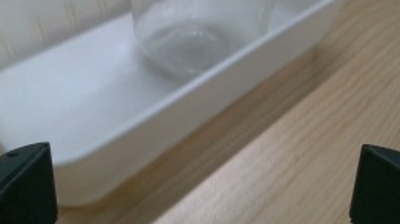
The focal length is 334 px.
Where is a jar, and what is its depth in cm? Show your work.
Pixel: (198, 25)
Edge pixels: (132, 17), (270, 17)
Size in pixels = 270 − 132 = 138 px
Physical size ≈ 7.4 cm
Depth = focal length × physical size / size in pixels = 334 × 7.4 / 138 = 17.9 cm
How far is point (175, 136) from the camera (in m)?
0.16
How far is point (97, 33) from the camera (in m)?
0.24
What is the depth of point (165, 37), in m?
0.18
